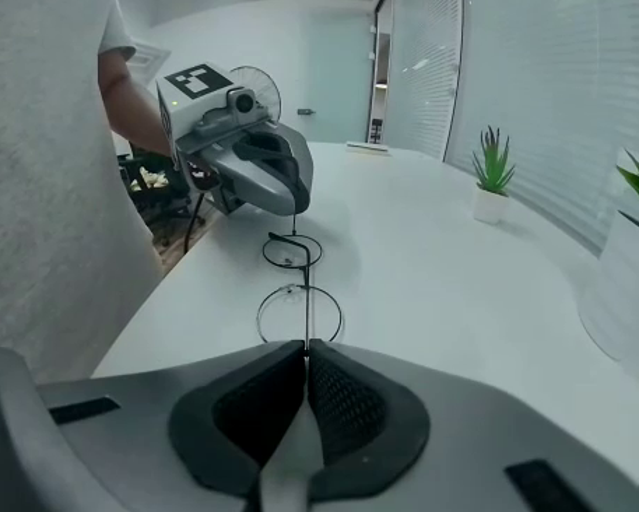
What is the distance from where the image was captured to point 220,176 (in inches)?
6.58

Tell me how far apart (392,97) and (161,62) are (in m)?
2.78

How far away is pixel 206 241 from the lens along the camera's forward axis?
7.94 inches

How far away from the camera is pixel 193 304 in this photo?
0.14m

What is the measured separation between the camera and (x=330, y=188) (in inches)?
13.61

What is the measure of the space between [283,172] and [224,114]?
89 millimetres

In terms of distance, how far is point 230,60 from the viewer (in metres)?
1.91

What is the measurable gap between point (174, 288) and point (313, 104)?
9.180 feet

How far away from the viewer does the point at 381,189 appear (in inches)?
14.07

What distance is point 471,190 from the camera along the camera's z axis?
0.41m

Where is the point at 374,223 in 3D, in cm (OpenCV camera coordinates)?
(6.6, -3.9, 24.9)

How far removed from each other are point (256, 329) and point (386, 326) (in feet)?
0.27

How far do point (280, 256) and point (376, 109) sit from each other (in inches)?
109.75

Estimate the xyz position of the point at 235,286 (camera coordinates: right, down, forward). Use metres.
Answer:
(-0.064, 0.024, 0.155)

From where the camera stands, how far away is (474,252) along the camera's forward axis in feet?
0.67

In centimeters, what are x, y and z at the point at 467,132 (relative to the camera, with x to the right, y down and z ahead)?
(51.7, -41.4, 57.6)

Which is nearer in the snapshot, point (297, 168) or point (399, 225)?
point (297, 168)

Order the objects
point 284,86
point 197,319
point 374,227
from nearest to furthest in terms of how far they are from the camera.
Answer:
1. point 197,319
2. point 374,227
3. point 284,86

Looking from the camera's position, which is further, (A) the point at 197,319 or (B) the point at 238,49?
(B) the point at 238,49

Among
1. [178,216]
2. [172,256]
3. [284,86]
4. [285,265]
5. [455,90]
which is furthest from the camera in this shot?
[284,86]

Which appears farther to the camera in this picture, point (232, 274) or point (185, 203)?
point (185, 203)

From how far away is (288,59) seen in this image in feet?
6.29

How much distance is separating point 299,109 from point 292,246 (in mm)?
2680
